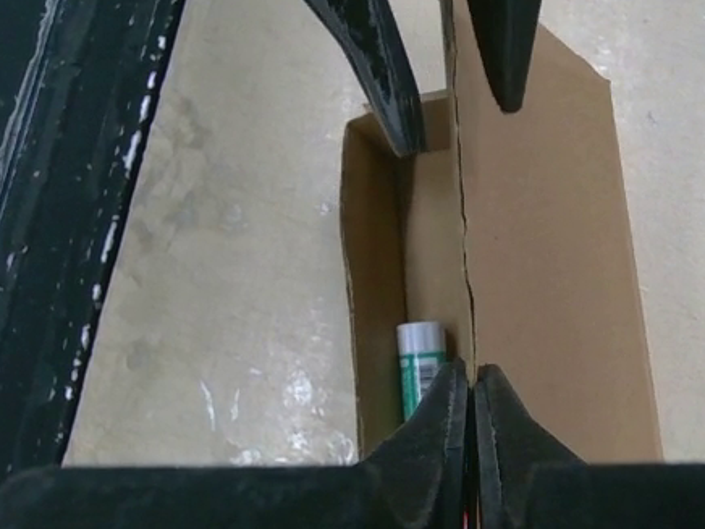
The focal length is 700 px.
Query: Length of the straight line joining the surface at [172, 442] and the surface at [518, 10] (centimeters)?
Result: Straight line: 26.0cm.
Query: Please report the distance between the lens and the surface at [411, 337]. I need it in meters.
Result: Estimated at 0.297m.
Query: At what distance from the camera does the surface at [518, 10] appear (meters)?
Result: About 0.138m from the camera.
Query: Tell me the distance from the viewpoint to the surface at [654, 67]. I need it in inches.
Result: Maybe 11.7in.
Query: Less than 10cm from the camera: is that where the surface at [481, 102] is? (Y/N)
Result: N.
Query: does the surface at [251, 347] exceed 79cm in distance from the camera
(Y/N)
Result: N.
